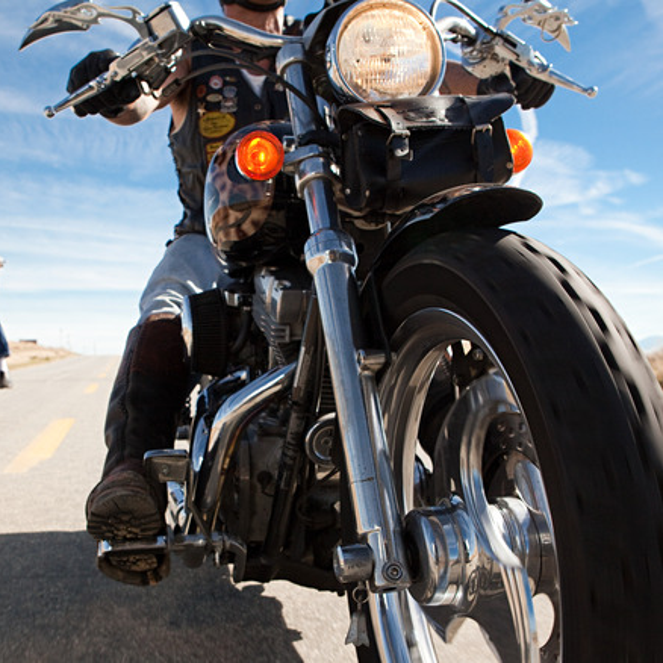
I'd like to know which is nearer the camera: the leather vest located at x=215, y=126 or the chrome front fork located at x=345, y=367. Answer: the chrome front fork
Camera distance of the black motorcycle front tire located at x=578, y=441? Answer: 89.5 centimeters
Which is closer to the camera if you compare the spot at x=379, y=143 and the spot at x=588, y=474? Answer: the spot at x=588, y=474
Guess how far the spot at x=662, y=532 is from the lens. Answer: 86.1 centimeters
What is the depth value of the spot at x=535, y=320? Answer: 97.0 centimeters
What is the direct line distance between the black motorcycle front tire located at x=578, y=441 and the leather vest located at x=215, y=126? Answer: 120.6 centimeters
